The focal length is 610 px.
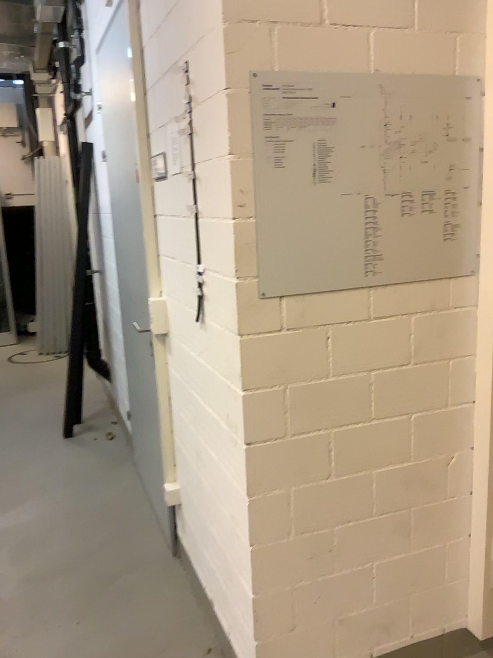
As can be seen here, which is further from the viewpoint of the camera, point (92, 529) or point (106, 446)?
point (106, 446)

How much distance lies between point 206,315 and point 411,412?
2.18 feet

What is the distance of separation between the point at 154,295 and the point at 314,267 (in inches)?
35.7

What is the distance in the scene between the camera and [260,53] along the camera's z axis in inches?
55.9

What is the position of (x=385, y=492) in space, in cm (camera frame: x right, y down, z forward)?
(41, 48, 180)

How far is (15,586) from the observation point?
8.30 ft

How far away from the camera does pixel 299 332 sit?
5.24ft

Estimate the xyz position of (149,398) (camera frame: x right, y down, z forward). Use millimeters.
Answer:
(-418, 297, 2607)

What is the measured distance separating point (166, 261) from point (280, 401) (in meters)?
0.78

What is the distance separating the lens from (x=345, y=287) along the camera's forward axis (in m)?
1.62

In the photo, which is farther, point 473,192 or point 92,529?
point 92,529

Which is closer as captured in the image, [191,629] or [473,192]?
[473,192]

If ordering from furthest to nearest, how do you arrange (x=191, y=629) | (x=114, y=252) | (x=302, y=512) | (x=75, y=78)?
(x=75, y=78), (x=114, y=252), (x=191, y=629), (x=302, y=512)

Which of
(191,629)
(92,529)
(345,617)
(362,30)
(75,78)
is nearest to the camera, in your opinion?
(362,30)

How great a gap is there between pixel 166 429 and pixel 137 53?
4.65 feet

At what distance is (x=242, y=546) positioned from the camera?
1.66 m

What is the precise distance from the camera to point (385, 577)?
1858 mm

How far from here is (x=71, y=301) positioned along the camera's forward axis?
13.5 feet

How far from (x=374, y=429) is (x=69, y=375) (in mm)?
2903

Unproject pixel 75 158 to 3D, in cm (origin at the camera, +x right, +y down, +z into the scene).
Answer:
(-112, -111, 396)

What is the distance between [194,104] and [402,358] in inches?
35.6

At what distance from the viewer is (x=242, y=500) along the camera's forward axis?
5.31 ft

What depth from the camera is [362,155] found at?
61.5 inches
